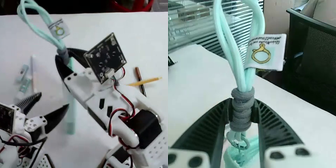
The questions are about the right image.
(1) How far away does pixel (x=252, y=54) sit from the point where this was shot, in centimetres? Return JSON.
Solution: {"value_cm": 12}
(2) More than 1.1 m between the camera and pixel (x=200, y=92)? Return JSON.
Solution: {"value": false}
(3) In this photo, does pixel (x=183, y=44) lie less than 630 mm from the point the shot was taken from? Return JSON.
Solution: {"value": false}
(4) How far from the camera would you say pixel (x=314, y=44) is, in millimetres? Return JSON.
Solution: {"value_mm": 733}
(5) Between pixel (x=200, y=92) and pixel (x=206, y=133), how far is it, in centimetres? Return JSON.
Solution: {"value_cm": 50}
